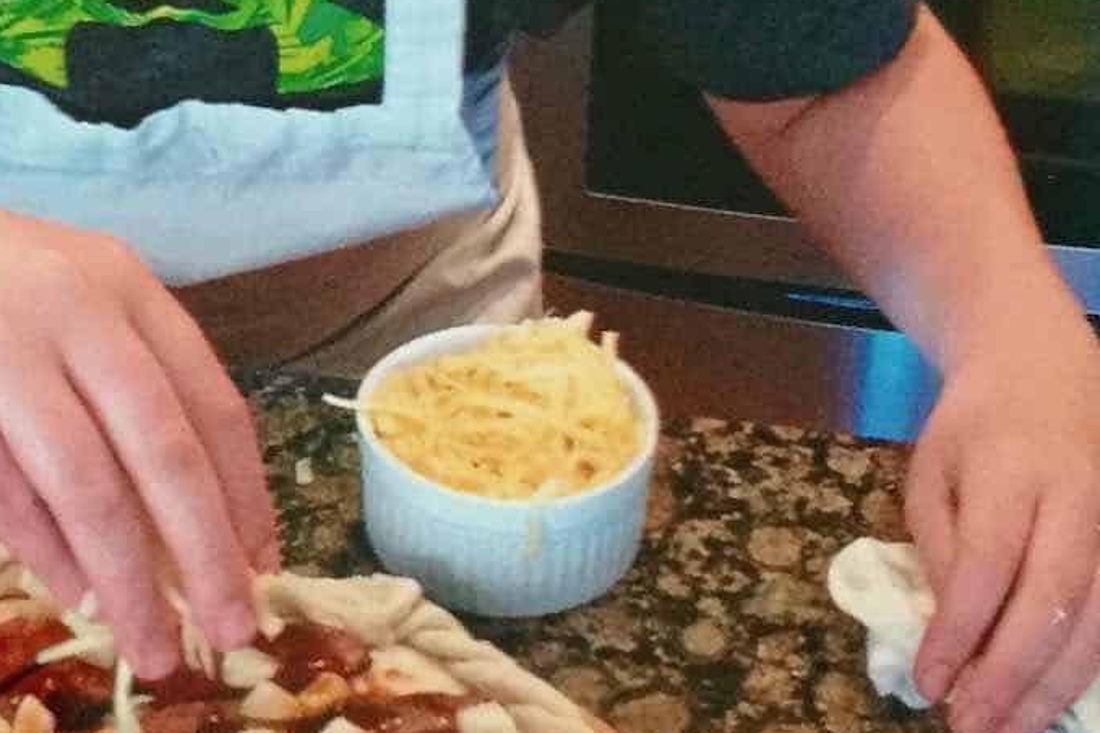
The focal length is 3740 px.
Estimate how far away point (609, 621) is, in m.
1.155
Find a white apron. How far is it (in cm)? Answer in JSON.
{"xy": [179, 148], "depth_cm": 129.9}
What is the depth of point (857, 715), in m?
1.120
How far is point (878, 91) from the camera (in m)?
1.294
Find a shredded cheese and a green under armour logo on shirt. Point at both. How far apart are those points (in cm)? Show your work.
Shredded cheese: pixel (515, 411), depth ~ 116.9 cm
Green under armour logo on shirt: pixel (273, 5), depth ~ 129.2 cm
Difference across the image ~ 15.3 cm
Depth difference = 129.2 - 116.9 = 12.3 cm
Straight-line distance = sqrt(difference across the image**2 + depth difference**2) = sqrt(15.3**2 + 12.3**2) = 19.6 cm
